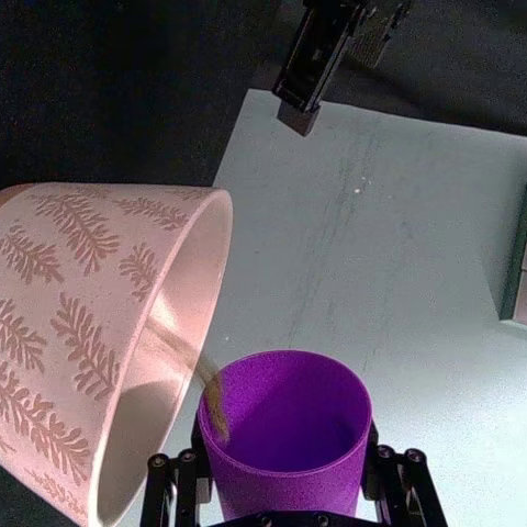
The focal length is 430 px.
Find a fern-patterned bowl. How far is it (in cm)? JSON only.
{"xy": [45, 331], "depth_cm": 12.0}
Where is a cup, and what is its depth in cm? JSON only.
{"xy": [286, 429], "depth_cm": 16.4}
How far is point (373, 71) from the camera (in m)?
0.73
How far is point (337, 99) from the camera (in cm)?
73.3
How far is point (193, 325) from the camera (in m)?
0.24
